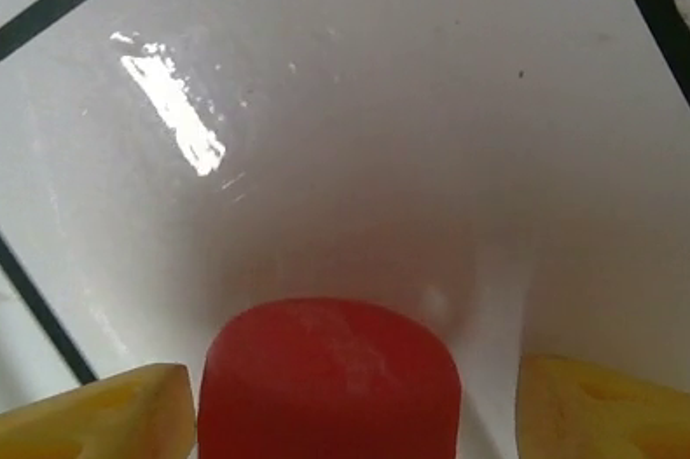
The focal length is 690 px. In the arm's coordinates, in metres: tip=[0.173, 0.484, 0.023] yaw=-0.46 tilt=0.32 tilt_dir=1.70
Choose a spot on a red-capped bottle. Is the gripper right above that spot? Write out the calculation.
Red-capped bottle: at (329, 414)
Going straight down, the gripper lands at: (351, 396)
Offset right in the picture ≈ 0.000 m
Offset up in the picture ≈ 0.007 m (as if seen from straight overhead; perspective puts the point's pixel below the landing spot)
Picture right, in the arm's axes = (cos(yaw), sin(yaw)) = (cos(-0.46), sin(-0.46)) = (0.896, -0.444)
Picture up, in the arm's axes = (-sin(yaw), cos(yaw)) = (0.444, 0.896)
Move = offset right × picture right + offset up × picture up = 0.000 × (0.896, -0.444) + 0.007 × (0.444, 0.896) = (0.003, 0.006) m
New position = tip + move = (0.173, 0.484) + (0.003, 0.006) = (0.176, 0.490) m
Distance to move = √(0.003² + 0.006²) = 0.007 m
Lined up (within 0.02 m)? 0.007 < 0.02, so yes
